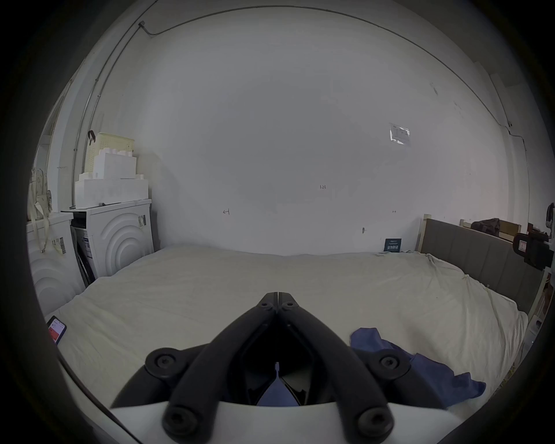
Of the spot at pixel (x=187, y=345) and the spot at pixel (x=214, y=136), is the latter farther from the camera?

yes

What is the direct line distance between the spot at pixel (x=214, y=136) and the spot at pixel (x=176, y=201), in centimeters? Roughly is fine. Leave out the unit.

56

For this image, is the spot at pixel (x=255, y=137) less than 50 cm away from the camera?

no

How much distance lies between the spot at pixel (x=187, y=345) and the spot at pixel (x=255, y=137), point to point, in centimeters? Roughly is fine. Leave out the unit.

114

